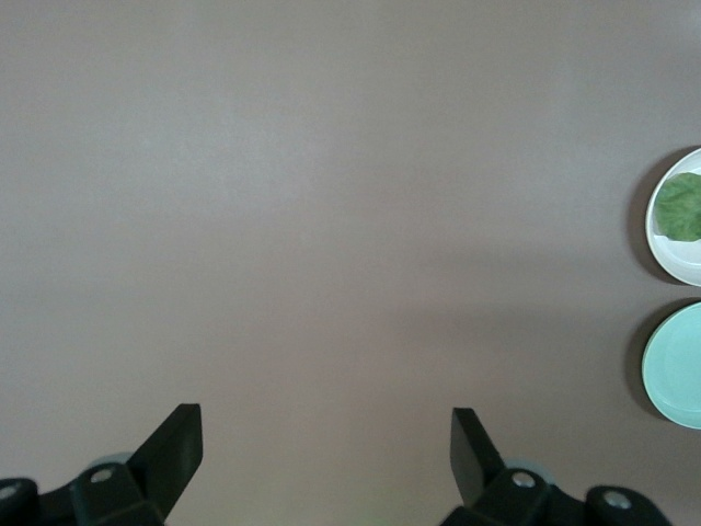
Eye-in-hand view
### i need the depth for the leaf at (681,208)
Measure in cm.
The leaf at (681,208) sits about 58.8 cm away.

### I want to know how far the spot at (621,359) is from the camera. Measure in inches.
25.0 in from the camera.

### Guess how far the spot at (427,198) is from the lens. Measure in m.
It's 0.604 m away.

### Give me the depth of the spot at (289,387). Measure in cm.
Looks like 65.1 cm.

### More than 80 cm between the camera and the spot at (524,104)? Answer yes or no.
No

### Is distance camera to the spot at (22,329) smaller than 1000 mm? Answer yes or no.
Yes

